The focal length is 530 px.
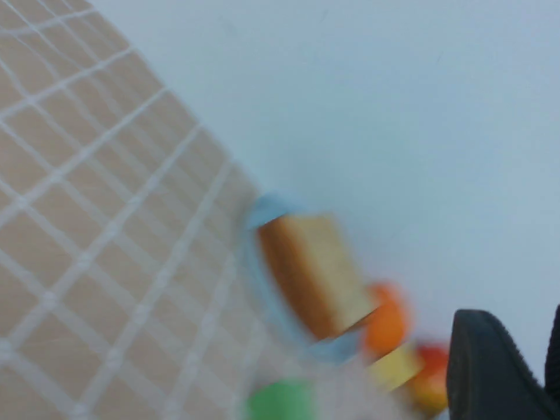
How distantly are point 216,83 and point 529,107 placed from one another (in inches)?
12.65

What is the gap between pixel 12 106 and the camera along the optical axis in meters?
0.358

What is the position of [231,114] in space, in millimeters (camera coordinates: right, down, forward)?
(-52, -102, 568)

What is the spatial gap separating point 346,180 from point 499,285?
0.732 ft

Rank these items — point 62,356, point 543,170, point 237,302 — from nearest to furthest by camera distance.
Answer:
point 62,356 < point 237,302 < point 543,170

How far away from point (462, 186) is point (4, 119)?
429 millimetres

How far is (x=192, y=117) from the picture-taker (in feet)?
1.891

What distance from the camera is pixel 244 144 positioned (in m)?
0.579

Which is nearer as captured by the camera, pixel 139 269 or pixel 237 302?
pixel 139 269

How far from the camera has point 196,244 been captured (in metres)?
0.435

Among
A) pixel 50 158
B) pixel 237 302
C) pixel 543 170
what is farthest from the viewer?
pixel 543 170

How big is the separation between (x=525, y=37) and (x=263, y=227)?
309 mm

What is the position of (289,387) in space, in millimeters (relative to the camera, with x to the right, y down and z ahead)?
(6, 121, 359)

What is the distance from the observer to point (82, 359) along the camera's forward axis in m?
0.283

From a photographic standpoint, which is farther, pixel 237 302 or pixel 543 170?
pixel 543 170

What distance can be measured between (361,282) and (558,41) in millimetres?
299

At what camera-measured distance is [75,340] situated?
0.939 ft

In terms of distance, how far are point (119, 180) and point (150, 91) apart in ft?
0.536

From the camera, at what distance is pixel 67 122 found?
0.394 meters

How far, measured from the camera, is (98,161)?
395 mm

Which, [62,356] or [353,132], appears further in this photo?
[353,132]

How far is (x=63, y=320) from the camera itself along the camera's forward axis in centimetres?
28.7

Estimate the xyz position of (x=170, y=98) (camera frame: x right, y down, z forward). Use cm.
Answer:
(-11.3, -11.6, 55.9)
